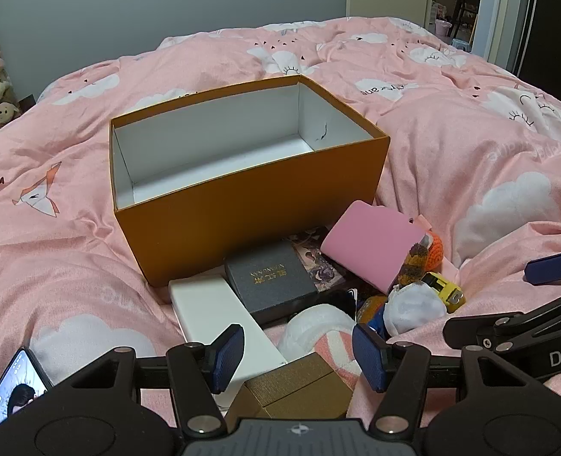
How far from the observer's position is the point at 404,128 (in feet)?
1.358

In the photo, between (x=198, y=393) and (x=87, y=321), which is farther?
(x=87, y=321)

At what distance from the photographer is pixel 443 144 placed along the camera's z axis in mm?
359

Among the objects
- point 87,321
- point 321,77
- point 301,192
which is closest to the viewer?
point 87,321

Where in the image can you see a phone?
(17, 386)

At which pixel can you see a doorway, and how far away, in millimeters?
(454, 0), 2993 millimeters

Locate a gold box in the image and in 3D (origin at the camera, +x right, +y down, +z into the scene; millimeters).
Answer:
(298, 390), at (8, 84, 153)

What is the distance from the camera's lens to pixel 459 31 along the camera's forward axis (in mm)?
3156

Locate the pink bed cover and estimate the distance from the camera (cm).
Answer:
(490,174), 31.1 cm

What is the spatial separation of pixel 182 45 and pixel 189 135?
400mm

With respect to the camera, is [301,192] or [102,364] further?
[301,192]

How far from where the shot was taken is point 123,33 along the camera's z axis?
1.517 metres

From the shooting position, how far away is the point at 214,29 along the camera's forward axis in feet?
5.650

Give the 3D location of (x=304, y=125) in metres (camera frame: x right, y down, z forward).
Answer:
(0.038, -0.168, 0.508)

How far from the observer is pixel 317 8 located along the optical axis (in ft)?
5.950

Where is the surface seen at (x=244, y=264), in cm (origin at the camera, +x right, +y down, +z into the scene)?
(-3.7, 3.7, 32.6)

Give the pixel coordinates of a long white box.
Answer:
(221, 324)

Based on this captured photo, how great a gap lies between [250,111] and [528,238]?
410mm

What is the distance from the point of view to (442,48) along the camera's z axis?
95.9 cm

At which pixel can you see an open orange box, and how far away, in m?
(251, 222), 0.329 m

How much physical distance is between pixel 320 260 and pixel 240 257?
0.282ft

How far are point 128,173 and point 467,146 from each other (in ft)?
1.519

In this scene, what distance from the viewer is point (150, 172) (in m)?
0.458
